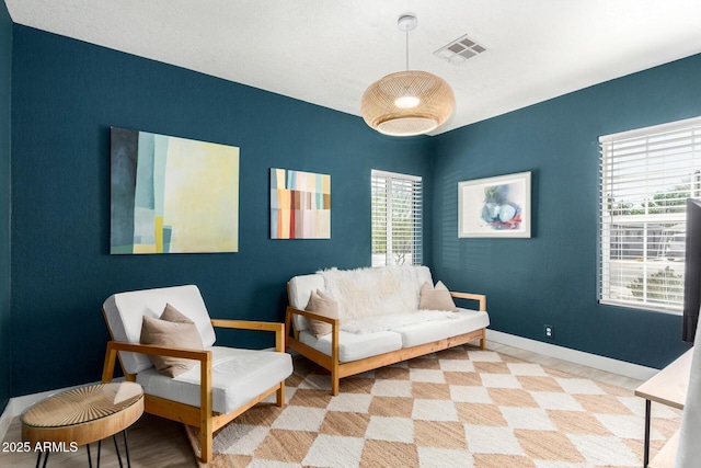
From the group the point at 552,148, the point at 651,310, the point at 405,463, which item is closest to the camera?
the point at 405,463

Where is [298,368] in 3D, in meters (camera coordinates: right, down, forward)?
(-0.50, 1.29, 3.46)

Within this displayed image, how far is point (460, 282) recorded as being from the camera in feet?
15.8

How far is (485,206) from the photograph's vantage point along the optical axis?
4449mm

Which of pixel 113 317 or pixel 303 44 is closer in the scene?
pixel 113 317

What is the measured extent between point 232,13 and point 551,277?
3.78m

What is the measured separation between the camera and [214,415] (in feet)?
6.82

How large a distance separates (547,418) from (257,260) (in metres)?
2.73

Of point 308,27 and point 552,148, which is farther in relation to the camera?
point 552,148

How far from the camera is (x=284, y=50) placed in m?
2.88

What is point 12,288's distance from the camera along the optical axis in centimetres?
253

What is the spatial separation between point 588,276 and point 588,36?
214 cm

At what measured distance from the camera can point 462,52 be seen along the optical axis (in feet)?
9.44

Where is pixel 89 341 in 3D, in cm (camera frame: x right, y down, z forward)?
(-200, 82, 278)

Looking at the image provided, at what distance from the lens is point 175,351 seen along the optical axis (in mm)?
2107

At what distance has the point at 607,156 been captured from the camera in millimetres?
3455

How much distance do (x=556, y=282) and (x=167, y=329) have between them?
12.0 ft

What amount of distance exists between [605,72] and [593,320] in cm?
230

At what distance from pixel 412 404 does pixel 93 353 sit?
2.48m

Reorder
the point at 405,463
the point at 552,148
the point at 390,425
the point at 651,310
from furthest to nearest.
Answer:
the point at 552,148, the point at 651,310, the point at 390,425, the point at 405,463

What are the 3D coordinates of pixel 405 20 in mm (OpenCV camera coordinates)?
(371, -1432, 2428)

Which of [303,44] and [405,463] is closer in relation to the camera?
[405,463]

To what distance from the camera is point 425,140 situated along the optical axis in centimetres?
512
